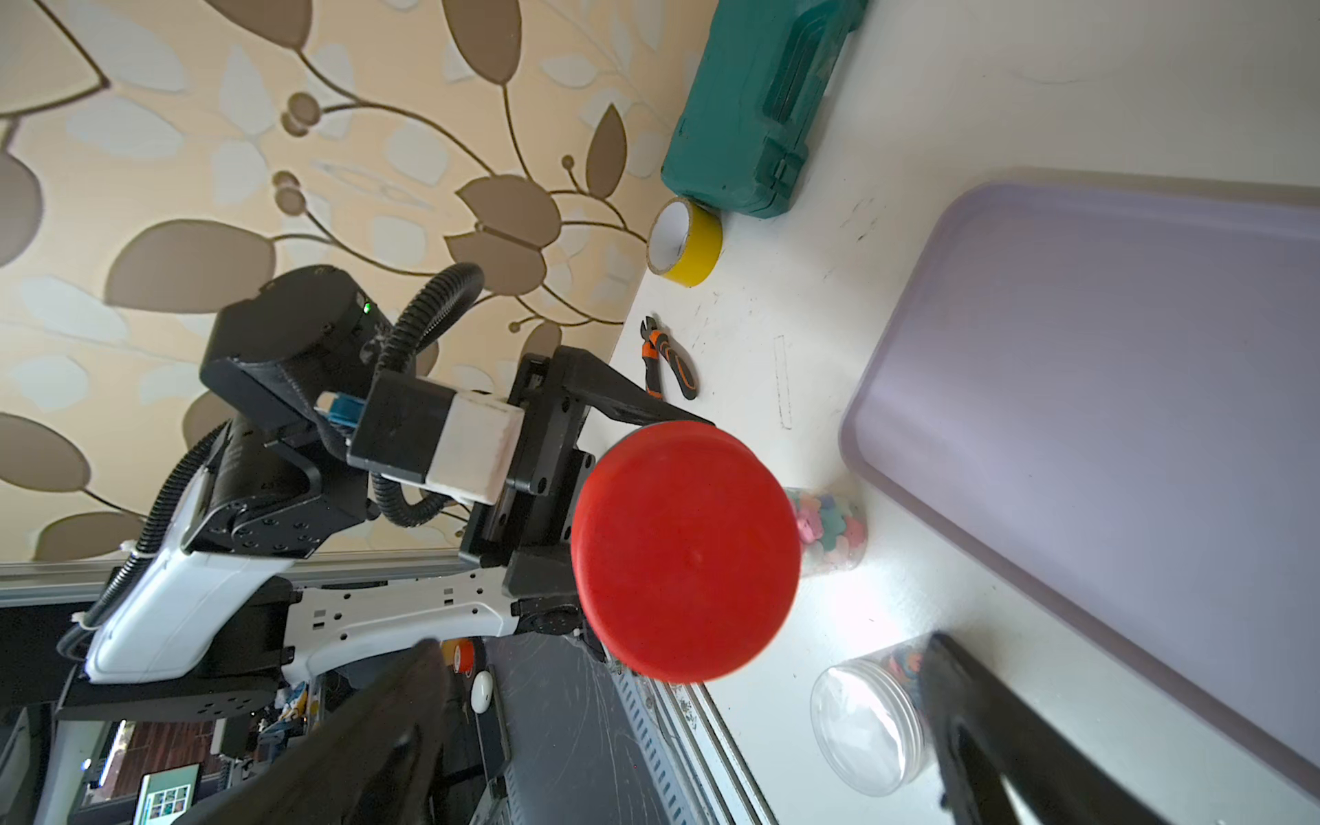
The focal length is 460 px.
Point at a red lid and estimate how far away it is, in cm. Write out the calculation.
Pixel: (685, 528)
Opposite edges: (576, 574), (795, 528)
Span in the image = sqrt((795 - 576)**2 + (574 - 528)**2) = 224 px
Real span ~ 5.9 cm
Distance from the camera = focal length * real span / span in the image = 460 * 5.9 / 224 = 12.1 cm
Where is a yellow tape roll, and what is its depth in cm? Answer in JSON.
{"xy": [685, 242], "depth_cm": 52.3}
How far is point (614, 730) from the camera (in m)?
0.58
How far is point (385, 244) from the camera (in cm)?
56.8
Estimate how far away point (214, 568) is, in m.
0.28
